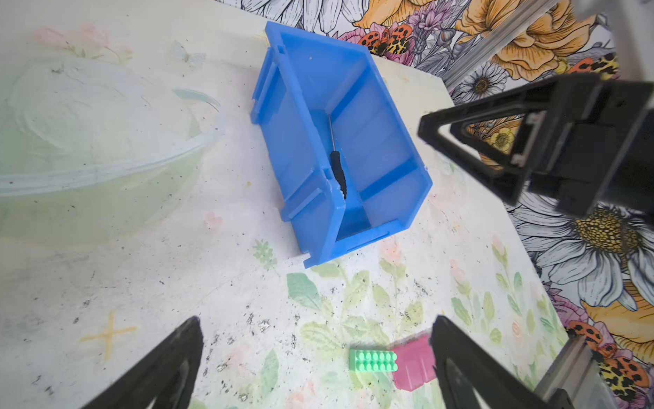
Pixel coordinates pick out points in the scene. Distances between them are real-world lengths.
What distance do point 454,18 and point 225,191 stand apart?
2.172 feet

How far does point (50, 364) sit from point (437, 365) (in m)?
0.26

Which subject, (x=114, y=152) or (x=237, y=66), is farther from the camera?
(x=237, y=66)

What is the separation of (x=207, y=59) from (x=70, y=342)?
32.5 cm

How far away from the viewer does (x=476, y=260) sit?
0.48 m

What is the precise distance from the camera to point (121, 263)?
0.657 ft

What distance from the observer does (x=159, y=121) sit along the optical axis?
257 mm

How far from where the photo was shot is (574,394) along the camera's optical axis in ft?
1.58

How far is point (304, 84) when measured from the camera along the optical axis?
12.88 inches

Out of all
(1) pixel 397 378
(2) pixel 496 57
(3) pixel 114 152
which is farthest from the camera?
(2) pixel 496 57

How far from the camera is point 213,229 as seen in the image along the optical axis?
0.813 ft

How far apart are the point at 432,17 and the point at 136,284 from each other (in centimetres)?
71.9

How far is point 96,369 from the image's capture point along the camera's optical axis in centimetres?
17.3

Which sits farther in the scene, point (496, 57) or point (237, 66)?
point (496, 57)

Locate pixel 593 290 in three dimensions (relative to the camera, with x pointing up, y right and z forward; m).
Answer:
(-0.184, 0.614, 0.572)

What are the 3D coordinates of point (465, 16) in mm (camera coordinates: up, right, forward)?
(429, 338, 574)

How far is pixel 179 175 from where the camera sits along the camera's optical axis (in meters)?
0.25

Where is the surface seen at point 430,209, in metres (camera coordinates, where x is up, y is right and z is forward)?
(-0.008, 0.198, 0.460)

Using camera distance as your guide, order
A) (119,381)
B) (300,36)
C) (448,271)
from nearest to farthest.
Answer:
(119,381) < (300,36) < (448,271)

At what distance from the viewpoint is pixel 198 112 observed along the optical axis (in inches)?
11.21

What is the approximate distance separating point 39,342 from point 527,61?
3.169 feet

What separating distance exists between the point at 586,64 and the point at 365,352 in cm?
75.4

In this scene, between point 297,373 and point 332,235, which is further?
point 297,373
